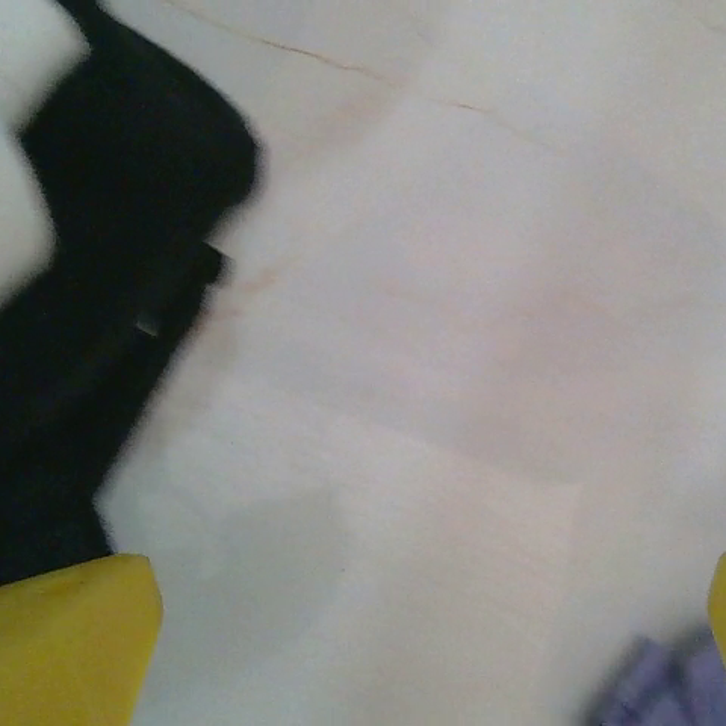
Centering the claw on the black garment at (91, 318) means moving it 0.061 meters left and 0.033 meters up.
